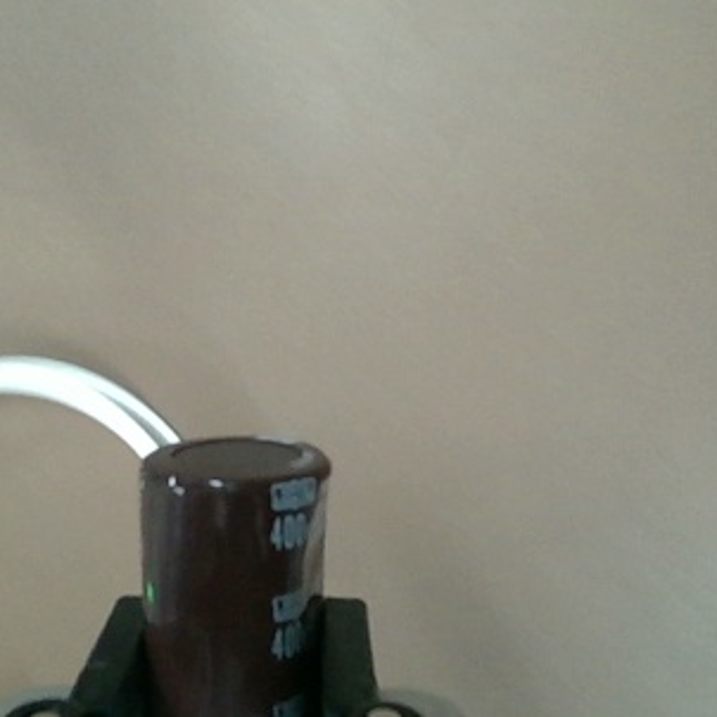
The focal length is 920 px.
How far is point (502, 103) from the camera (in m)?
0.325
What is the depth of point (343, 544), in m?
0.345
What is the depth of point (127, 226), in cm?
35.0
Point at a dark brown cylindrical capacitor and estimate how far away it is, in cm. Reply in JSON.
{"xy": [231, 509], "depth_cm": 13.4}
